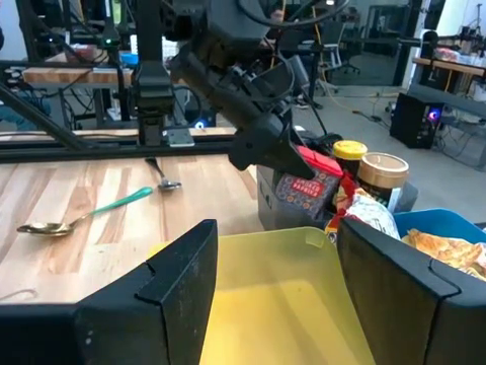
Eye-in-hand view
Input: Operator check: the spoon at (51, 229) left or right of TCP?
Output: The answer is left.
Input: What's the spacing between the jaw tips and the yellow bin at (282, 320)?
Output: The fingertips are 25.4 cm from the yellow bin at (282, 320).
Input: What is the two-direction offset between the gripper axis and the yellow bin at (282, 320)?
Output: The in-plane displacement from the gripper axis to the yellow bin at (282, 320) amounts to 1.9 cm right and 19.2 cm down.
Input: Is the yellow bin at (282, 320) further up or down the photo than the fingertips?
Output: In the photo, the yellow bin at (282, 320) appears further down.
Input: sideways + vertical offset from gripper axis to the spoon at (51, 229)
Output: The sideways and vertical offset from the gripper's axis to the spoon at (51, 229) is 27.8 cm left and 15.6 cm down.
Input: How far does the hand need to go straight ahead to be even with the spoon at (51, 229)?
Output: Approximately 28.5 cm.
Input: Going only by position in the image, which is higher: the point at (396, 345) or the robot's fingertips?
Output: In the image, the robot's fingertips appear higher than the point at (396, 345).
